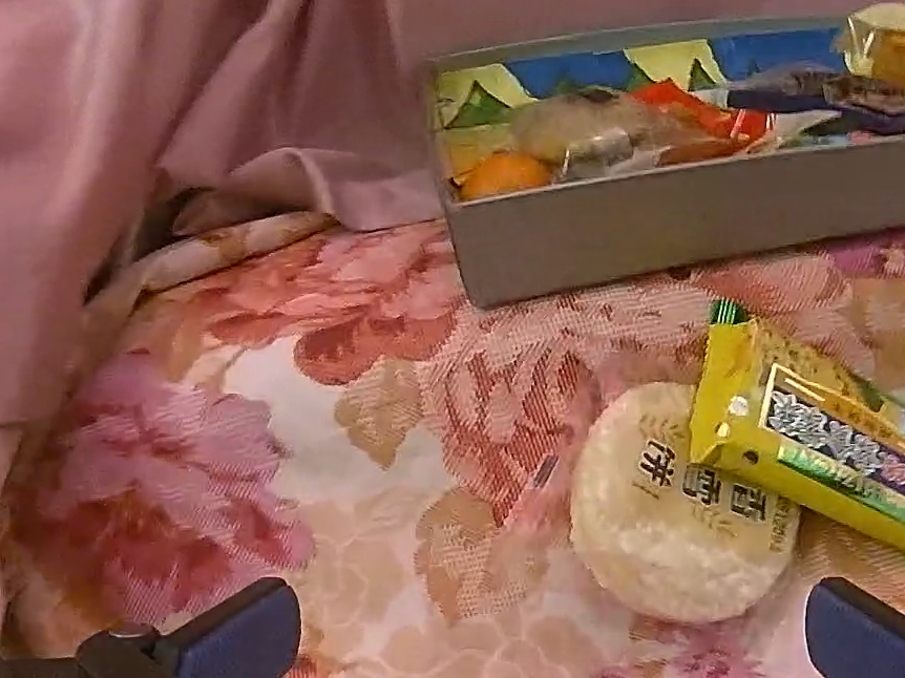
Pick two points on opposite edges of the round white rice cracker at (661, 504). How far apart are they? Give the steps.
Actual span ≈ 6.7 cm
Edges: (593, 427), (751, 604)
Span in the image = sqrt((751 - 593)^2 + (604 - 427)^2) = 237 px
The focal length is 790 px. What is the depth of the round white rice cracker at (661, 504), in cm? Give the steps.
Distance from the camera = focal length * actual span / span in the image = 790 * 6.7 / 237 = 22.3 cm
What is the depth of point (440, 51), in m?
0.407
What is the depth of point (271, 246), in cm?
29.1
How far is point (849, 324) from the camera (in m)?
0.245
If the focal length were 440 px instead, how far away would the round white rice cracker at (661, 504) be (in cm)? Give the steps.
Distance from the camera = focal length * actual span / span in the image = 440 * 6.7 / 237 = 12.4 cm
